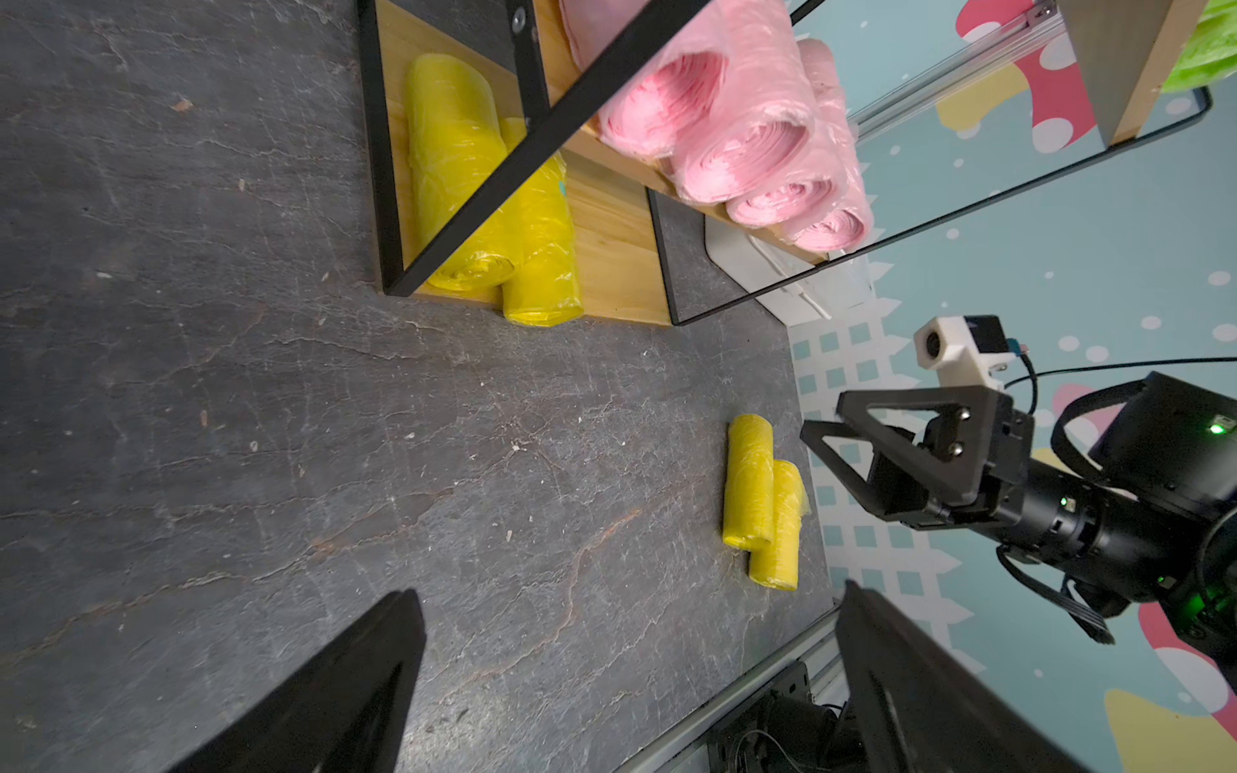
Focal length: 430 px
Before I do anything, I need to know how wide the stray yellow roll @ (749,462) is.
approx. 4.8 cm

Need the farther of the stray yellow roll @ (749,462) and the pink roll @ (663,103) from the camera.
the stray yellow roll

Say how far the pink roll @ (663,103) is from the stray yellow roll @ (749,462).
approx. 36.7 cm

